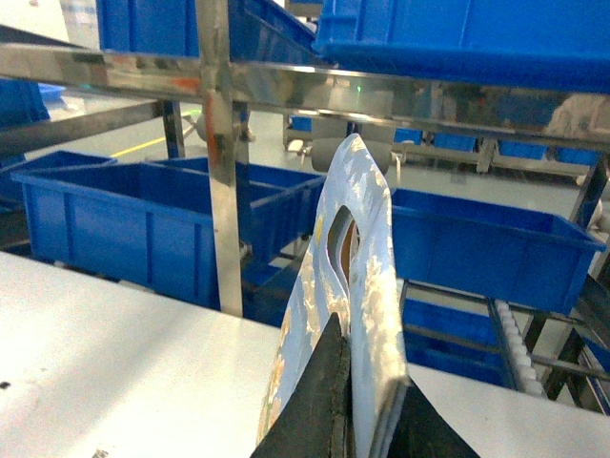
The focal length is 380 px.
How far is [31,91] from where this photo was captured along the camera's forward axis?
93.0 cm

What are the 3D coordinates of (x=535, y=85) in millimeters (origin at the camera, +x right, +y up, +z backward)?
(201, 138, -341)

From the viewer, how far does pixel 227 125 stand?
44.0cm

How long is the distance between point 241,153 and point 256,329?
247mm

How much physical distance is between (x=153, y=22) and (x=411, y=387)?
2.657ft

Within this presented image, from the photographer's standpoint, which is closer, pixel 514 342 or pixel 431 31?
pixel 431 31

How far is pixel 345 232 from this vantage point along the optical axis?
120 millimetres

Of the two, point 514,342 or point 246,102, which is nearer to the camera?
point 246,102

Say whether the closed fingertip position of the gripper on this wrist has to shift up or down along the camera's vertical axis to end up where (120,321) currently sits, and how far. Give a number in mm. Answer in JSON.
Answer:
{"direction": "down", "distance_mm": 97}

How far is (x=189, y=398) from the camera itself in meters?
0.446

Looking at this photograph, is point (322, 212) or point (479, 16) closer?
point (322, 212)

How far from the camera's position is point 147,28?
69.6 centimetres

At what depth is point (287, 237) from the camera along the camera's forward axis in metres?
0.958

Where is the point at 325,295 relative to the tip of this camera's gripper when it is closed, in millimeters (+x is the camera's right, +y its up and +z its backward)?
(-4, 5, -21)

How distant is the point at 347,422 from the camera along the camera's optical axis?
0.259 ft

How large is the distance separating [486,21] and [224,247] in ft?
1.280

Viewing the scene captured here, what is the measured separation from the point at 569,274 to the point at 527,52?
2.088 ft

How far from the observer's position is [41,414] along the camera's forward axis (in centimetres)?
42.0

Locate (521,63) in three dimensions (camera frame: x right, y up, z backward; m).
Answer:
(0.174, 0.145, -0.313)

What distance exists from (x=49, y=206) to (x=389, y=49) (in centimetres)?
69.9

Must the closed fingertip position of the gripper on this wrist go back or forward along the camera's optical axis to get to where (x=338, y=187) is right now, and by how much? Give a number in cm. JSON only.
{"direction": "forward", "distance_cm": 2.3}

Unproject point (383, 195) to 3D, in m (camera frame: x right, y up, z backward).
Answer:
(0.016, 0.010, -0.084)

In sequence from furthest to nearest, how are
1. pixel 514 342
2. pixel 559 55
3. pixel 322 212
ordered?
pixel 514 342 > pixel 559 55 > pixel 322 212

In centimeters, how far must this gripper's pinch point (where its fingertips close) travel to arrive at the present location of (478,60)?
31.1

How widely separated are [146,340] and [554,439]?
0.511 m

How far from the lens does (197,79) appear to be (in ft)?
1.404

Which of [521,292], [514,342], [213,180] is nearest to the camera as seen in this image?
[213,180]
